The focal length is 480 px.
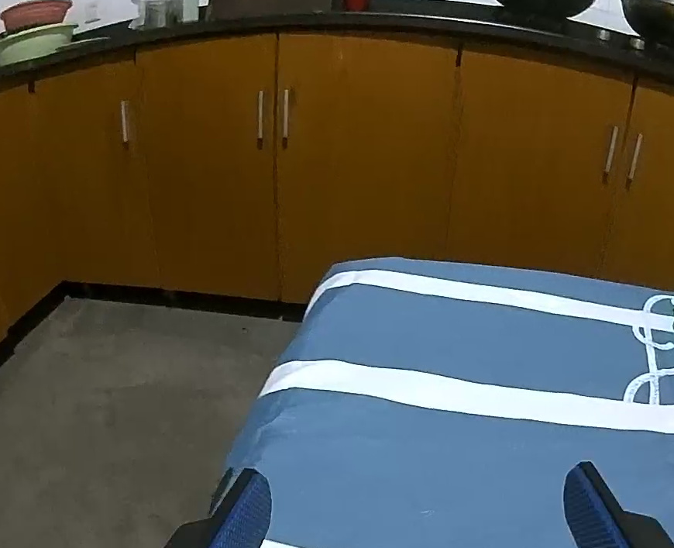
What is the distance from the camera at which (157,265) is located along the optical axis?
4.106 feet

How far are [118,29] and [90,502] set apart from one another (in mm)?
1594

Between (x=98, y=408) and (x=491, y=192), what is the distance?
101.2cm

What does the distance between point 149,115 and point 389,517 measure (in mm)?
1120

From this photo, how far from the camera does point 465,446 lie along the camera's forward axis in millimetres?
231

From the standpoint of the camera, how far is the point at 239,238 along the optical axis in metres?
1.168

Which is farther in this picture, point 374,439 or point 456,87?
point 456,87

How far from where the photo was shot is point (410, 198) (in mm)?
1045

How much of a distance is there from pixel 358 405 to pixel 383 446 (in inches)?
1.34

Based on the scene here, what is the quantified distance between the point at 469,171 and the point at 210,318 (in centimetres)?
78.6

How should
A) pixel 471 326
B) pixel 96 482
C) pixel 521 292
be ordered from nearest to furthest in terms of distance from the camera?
1. pixel 471 326
2. pixel 521 292
3. pixel 96 482

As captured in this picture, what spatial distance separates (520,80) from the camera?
0.881 metres

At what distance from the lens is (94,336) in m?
1.227

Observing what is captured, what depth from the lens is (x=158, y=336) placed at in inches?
48.32

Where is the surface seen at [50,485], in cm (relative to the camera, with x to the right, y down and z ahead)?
(-61.0, 39.2, 78.0)

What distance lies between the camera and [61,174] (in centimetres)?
118.3

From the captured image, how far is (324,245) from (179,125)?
46.5 centimetres

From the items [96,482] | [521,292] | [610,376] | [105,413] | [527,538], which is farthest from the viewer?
[105,413]

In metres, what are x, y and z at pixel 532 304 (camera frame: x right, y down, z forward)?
(0.158, 0.022, 0.363)

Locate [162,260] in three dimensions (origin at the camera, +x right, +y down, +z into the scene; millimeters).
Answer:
(-477, -50, 1240)

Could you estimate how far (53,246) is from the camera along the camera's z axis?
1281mm

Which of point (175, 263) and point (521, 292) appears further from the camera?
point (175, 263)

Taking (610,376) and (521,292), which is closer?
(610,376)
